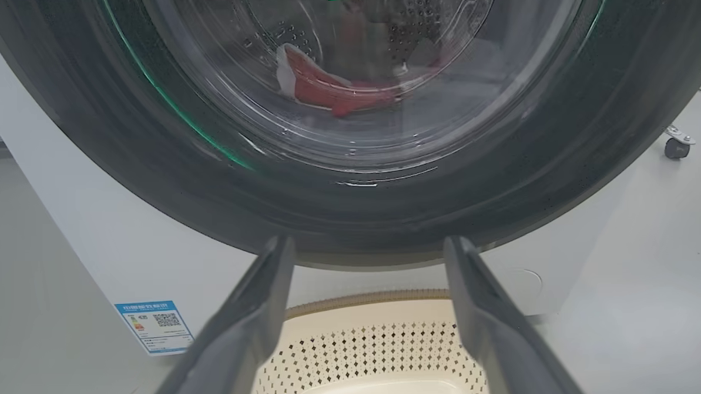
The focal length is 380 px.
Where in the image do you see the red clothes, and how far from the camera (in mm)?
[345,91], 351 mm

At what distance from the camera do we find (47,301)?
0.565 metres

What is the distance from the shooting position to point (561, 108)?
26.9 cm

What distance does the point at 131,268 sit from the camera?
38.8cm

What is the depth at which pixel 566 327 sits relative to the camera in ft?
1.660

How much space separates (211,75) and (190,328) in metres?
0.305

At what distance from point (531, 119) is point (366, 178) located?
0.451 feet

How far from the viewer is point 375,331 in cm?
42.3

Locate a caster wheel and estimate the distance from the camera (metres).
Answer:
(675, 146), 0.833 metres

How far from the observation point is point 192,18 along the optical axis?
278 millimetres

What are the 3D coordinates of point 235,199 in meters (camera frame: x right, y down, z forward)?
(-0.091, 0.002, 0.309)

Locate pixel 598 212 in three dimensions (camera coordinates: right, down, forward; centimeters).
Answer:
(25.8, 1.6, 38.0)

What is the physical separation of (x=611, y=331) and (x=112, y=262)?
0.611m

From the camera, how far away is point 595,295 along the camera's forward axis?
21.58 inches

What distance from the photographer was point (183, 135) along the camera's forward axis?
288mm

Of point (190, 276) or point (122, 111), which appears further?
point (190, 276)

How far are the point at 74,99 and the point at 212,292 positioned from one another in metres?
0.236

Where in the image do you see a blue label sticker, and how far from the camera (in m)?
(153,325), 0.449 m

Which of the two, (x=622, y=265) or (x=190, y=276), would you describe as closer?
(x=190, y=276)

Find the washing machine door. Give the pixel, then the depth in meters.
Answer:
[75,107], 0.257 meters

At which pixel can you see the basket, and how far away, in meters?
(376, 345), 0.434 meters

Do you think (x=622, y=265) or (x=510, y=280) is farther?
(x=622, y=265)
